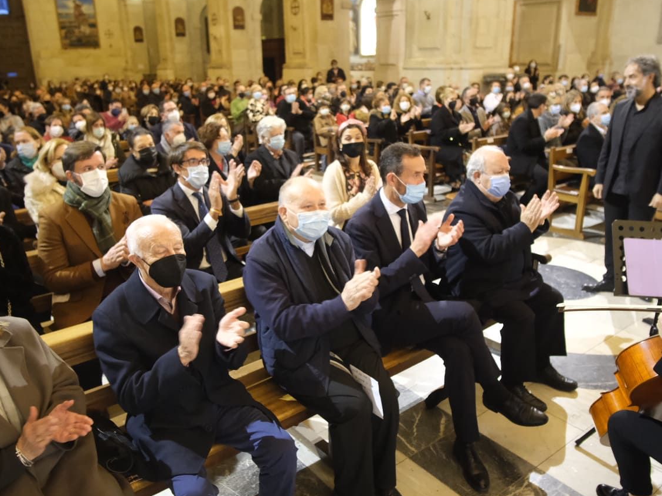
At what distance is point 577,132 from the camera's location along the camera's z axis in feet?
24.7

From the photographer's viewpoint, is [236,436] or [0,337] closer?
[0,337]

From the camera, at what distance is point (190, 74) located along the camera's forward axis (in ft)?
77.3

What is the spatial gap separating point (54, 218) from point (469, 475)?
8.67ft

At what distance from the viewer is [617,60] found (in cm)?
1756

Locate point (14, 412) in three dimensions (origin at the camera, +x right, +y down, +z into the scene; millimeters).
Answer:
(-1058, 550, 1820)

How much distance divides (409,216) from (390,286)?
631 mm

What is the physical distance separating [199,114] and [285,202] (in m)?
12.2

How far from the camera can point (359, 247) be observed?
2.97m

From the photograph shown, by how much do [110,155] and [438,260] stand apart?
4.71 m

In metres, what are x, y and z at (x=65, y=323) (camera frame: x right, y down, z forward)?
(-1.54, 0.44, 3.18)

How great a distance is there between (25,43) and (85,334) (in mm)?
25248

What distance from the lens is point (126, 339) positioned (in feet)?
6.91

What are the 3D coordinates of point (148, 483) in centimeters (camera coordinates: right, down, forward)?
(-71, 92, 212)

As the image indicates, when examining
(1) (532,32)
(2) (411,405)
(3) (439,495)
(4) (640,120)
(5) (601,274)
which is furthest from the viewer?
(1) (532,32)

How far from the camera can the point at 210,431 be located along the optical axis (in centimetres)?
221

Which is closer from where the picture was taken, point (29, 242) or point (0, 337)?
point (0, 337)

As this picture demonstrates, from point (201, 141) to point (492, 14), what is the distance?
11516mm

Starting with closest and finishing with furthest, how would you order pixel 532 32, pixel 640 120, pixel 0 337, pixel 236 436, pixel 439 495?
pixel 0 337 → pixel 236 436 → pixel 439 495 → pixel 640 120 → pixel 532 32

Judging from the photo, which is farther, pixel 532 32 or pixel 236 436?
pixel 532 32

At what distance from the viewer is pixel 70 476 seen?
1.88 m

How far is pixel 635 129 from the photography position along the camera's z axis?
14.4ft

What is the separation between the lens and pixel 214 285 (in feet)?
7.62
